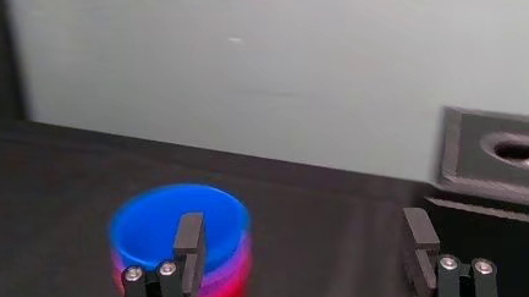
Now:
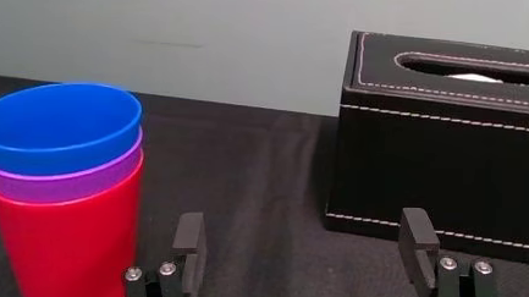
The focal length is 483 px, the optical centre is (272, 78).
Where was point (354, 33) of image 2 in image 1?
[444, 109]
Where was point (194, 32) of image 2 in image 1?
[291, 81]
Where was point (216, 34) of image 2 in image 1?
[312, 83]
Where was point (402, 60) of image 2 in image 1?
[493, 145]
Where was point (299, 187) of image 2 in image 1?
[390, 264]
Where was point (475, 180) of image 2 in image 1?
out of view
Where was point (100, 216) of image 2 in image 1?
out of view
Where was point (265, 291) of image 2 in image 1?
out of view
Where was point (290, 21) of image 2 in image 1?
[384, 70]
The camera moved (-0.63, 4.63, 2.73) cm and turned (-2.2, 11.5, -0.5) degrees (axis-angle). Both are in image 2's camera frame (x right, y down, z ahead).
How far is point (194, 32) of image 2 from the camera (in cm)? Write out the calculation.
Match in image 1: (291, 81)
Lens distortion: small
Without the rotation = (291, 81) rotated by (2.2, -11.5, 0.5) degrees = (193, 62)
Parallax in y = 62 - 32 = 30 px
Pixels from centre = 62 - 78 = -16 px
Depth = (focal length × move down - pixels from centre × move ahead) / parallax = (483 × 4.63 - (-16) × 2.73) / 30 = (2236.29 - (-43.68)) / 30 = 2279.97 / 30 = 76.0 cm
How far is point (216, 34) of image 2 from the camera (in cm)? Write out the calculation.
Match in image 1: (312, 83)
Lens distortion: small
Without the rotation = (312, 83) rotated by (2.2, -11.5, 0.5) degrees = (215, 64)
Parallax in y = 64 - 34 = 30 px
Pixels from centre = 64 - 78 = -14 px
Depth = (focal length × move down - pixels from centre × move ahead) / parallax = (483 × 4.63 - (-14) × 2.73) / 30 = (2236.29 - (-38.22)) / 30 = 2274.51 / 30 = 75.8 cm
